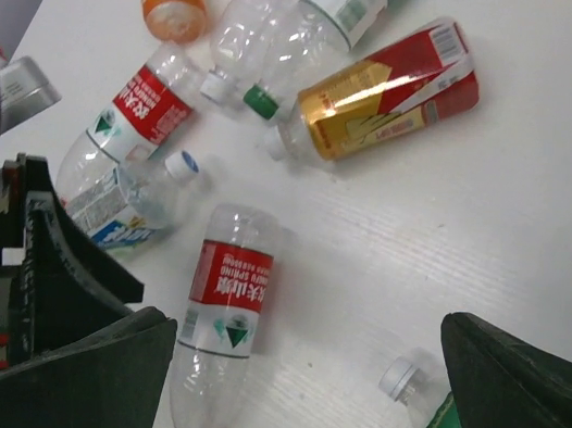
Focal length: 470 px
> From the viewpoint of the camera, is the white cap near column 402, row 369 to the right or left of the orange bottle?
right
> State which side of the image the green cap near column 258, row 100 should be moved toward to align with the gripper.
right
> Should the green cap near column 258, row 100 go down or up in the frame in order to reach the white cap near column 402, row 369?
down
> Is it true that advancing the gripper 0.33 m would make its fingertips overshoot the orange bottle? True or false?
false
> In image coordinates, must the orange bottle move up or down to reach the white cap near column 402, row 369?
down
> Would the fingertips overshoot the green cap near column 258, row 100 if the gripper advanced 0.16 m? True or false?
false
